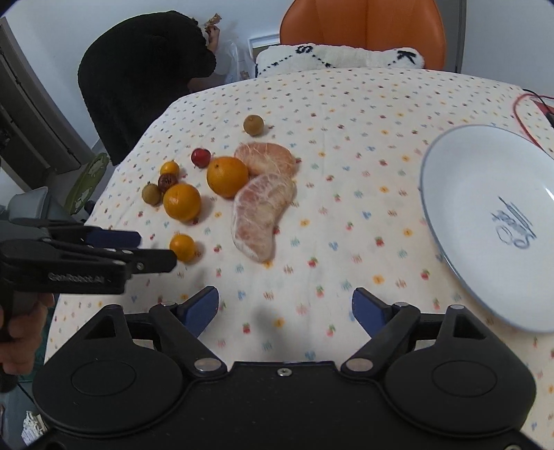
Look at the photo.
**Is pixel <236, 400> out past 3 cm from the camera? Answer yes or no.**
yes

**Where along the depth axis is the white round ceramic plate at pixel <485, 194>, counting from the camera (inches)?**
~7.5 in

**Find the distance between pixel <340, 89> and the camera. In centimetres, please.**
~33.5 cm

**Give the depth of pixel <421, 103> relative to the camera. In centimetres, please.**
~28.5 cm

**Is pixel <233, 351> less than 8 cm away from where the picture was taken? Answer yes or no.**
no

